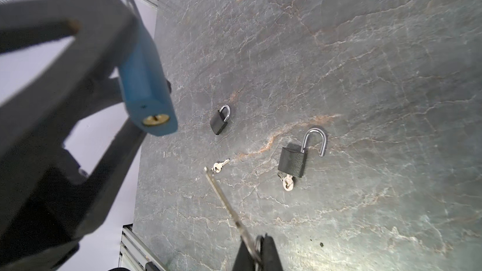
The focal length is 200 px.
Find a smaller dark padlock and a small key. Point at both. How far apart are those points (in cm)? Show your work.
Smaller dark padlock: at (218, 122), depth ≈ 34.7 cm
Small key: at (218, 165), depth ≈ 34.4 cm
Offset across the image ≈ 7.2 cm
Depth offset = 34.7 - 34.4 = 0.3 cm
Total distance = √(offset across the image² + depth offset²) = √(7.2² + 0.3²) = 7.2 cm
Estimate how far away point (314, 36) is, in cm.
24.8
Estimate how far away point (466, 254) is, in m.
0.146
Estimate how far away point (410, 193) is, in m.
0.170
